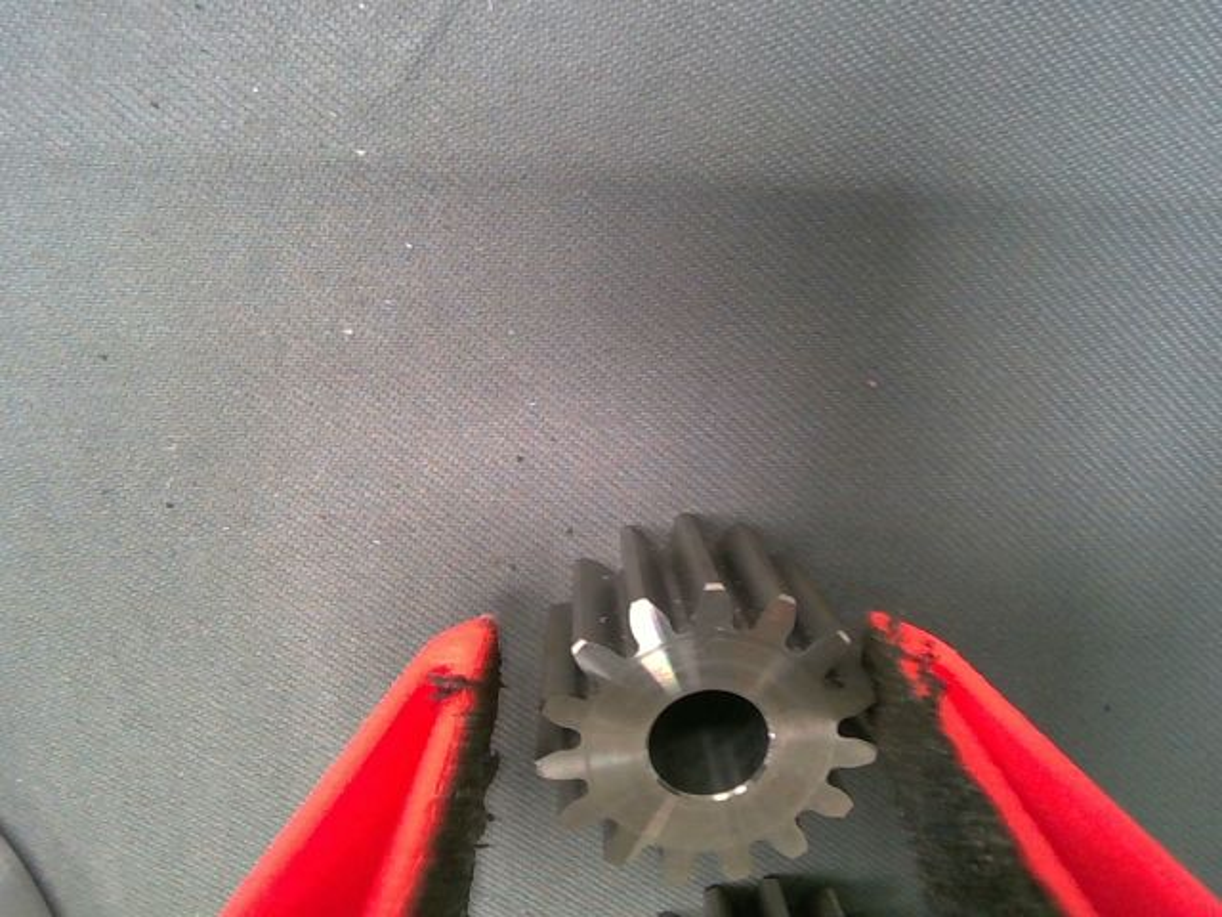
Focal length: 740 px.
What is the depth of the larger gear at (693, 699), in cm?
8.4
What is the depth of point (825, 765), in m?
0.085
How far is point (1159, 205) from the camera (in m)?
0.099
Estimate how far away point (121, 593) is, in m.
0.107
